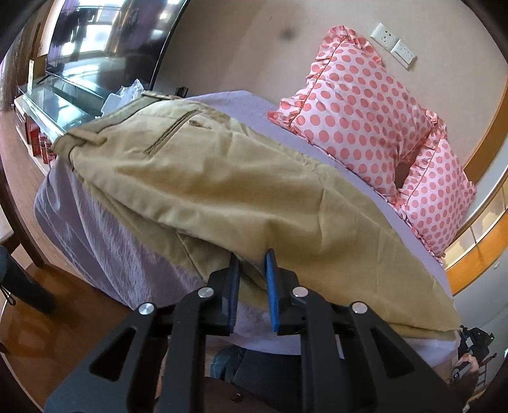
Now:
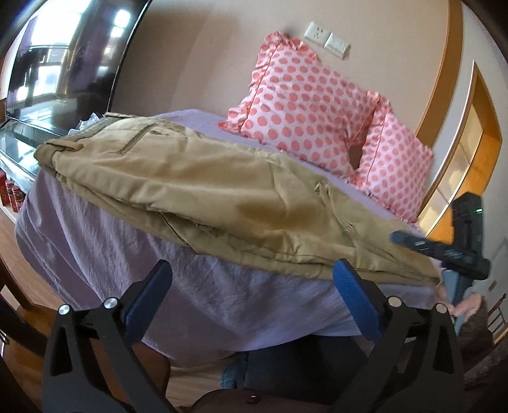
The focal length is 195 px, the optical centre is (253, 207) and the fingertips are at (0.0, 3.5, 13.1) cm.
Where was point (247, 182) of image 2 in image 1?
[290, 201]
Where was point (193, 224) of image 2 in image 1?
[219, 257]
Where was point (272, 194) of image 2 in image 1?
[313, 225]
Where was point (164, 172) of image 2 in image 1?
[198, 184]
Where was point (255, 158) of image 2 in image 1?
[303, 170]
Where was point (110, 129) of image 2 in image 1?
[143, 114]
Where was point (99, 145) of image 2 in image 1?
[126, 138]
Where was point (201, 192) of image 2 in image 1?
[237, 215]
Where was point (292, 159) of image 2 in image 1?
[338, 174]
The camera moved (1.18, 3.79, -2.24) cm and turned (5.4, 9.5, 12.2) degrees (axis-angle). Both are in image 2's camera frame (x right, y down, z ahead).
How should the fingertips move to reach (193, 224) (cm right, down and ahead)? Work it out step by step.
Same point in image 1: (219, 257)
Lens distortion: small
Corrected for the turn = (219, 257) rotated by (-5.4, -9.5, -12.2) degrees = (197, 290)
Shift in y = 290 - 224 = 66 px
Pixels from centre = 290 - 207 = 83 px
Depth = (focal length * move down - pixels from centre * move ahead) / shift = (195 * 3.79 - 83 * (-2.24)) / 66 = (739.05 - (-185.92)) / 66 = 924.97 / 66 = 14.0 cm
Right of the camera ~ -4.5 cm
Down from the camera ~ 1.3 cm
From the fingertips = (right, down, depth) - fingertips = (-4.5, 1.3, 14.0) - (0.0, 3.5, 13.1) = (-4.5, -2.2, 0.9) cm
Between the fingers? no
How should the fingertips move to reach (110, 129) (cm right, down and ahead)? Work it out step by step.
Same point in image 1: (143, 114)
Lens distortion: too large to triangulate
Depth by eye ~ 17.4 cm
Right of the camera ~ -17.4 cm
Down from the camera ~ -9.5 cm
From the fingertips = (right, down, depth) - fingertips = (-17.4, -9.5, 17.4) - (0.0, 3.5, 13.1) = (-17.4, -13.0, 4.3) cm
Between the fingers? no
